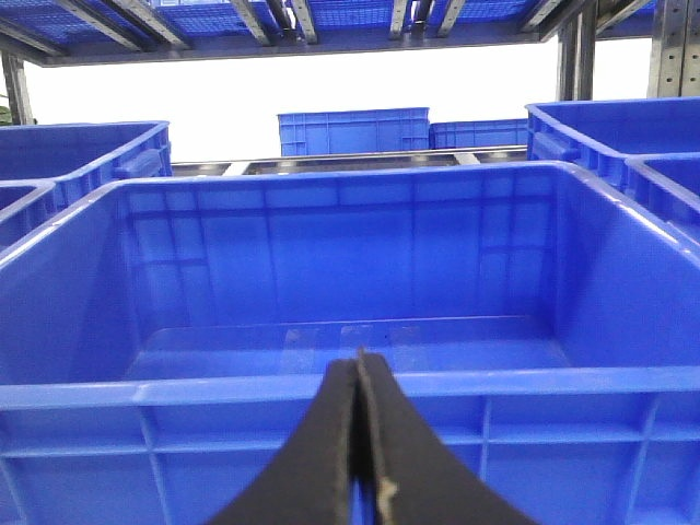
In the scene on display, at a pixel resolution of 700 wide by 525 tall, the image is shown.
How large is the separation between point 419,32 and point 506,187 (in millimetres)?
1765

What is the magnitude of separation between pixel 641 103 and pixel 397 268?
52.1cm

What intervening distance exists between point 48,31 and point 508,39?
168.2 centimetres

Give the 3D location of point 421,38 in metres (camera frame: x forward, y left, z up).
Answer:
(2.080, -0.288, 0.811)

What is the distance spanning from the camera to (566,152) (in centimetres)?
62.2

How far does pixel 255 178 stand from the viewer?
19.71 inches

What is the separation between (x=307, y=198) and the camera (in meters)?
0.505

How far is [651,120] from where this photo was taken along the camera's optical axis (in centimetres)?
80.6

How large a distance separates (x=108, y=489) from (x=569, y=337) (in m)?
0.388

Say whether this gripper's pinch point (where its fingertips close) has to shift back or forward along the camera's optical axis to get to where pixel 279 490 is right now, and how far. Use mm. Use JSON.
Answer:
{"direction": "back", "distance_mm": 48}

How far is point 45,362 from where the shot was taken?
37.6cm

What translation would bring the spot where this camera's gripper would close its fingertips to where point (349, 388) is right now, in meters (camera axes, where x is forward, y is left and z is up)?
(-0.020, 0.002, 0.007)

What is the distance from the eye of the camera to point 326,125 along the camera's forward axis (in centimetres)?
154.4

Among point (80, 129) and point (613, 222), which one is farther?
point (80, 129)

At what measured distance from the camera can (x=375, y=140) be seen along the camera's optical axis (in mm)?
1552

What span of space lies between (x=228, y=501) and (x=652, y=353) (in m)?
0.272

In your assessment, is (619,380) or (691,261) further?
(691,261)

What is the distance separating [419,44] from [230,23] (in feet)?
2.339

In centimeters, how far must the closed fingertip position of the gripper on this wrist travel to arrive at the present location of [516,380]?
11.6

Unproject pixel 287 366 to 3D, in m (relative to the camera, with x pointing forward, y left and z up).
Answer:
(0.499, 0.055, -0.108)

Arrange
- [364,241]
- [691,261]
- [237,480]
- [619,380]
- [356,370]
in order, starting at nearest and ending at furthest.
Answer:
[356,370]
[619,380]
[237,480]
[691,261]
[364,241]

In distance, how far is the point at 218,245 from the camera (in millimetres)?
526

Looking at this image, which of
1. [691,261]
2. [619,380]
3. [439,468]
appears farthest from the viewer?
[691,261]

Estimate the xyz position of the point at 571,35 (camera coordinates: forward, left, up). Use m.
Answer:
(1.906, -0.788, 0.752)

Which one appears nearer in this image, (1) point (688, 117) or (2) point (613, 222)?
(2) point (613, 222)

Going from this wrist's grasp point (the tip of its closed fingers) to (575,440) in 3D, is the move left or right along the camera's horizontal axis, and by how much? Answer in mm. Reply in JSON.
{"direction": "right", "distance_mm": 90}

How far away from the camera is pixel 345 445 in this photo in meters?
0.080
